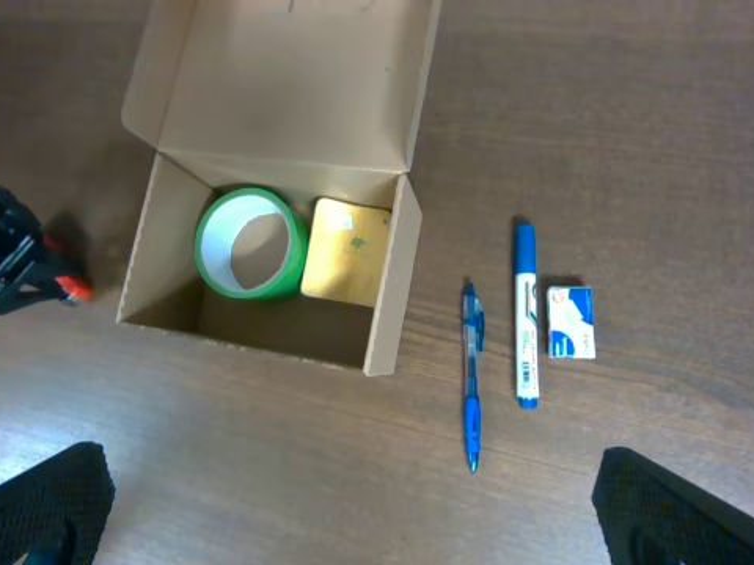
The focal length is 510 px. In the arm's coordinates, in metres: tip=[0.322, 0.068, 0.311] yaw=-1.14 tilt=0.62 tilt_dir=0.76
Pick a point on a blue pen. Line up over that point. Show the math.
Blue pen: pixel (473, 313)
Where the gripper would land: (447, 388)
Offset right in the picture ≈ 0.022 m
Offset up in the picture ≈ 0.059 m
Picture right, in the arm's axes = (cos(yaw), sin(yaw)) = (cos(-1.14), sin(-1.14)) = (0.418, -0.909)
Picture up, in the arm's axes = (-sin(yaw), cos(yaw)) = (0.909, 0.418)
Move = offset right · picture right + offset up · picture up = 0.022 · (0.418, -0.909) + 0.059 · (0.909, 0.418) = (0.063, 0.005) m
Target = tip + move = (0.322, 0.068) + (0.063, 0.005) = (0.385, 0.073) m
Distance to move = √(0.063² + 0.005²) = 0.063 m
Lined up before the move (within 0.02 m)? 0.063 ≥ 0.02, so no
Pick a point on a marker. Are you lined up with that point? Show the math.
Marker: pixel (525, 280)
Where the gripper would land: (447, 388)
Offset right in the picture ≈ 0.061 m
Offset up in the picture ≈ 0.083 m
Picture right, in the arm's axes = (cos(yaw), sin(yaw)) = (cos(-1.14), sin(-1.14)) = (0.418, -0.909)
Picture up, in the arm's axes = (-sin(yaw), cos(yaw)) = (0.909, 0.418)
Move = offset right · picture right + offset up · picture up = 0.061 · (0.418, -0.909) + 0.083 · (0.909, 0.418) = (0.101, -0.021) m
Target = tip + move = (0.322, 0.068) + (0.101, -0.021) = (0.423, 0.047) m
Distance to move = √(0.101² + (-0.021)²) = 0.103 m
Lined up (within 0.02 m)? 0.103 ≥ 0.02, so no
